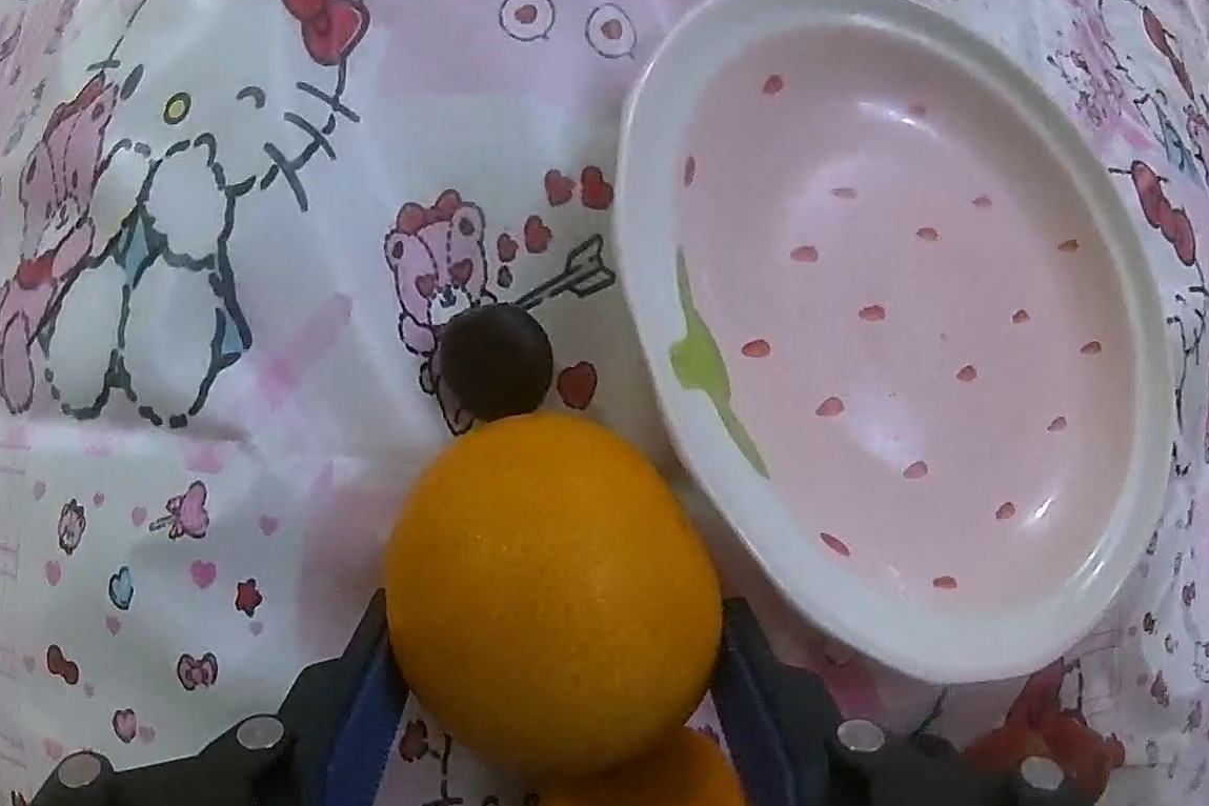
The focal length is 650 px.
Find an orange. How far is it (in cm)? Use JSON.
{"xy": [551, 584], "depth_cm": 8.5}
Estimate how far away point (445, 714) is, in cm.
9.1
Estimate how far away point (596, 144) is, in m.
0.143
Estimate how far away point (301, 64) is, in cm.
12.2
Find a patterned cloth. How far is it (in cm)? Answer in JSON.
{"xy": [277, 66], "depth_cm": 11.8}
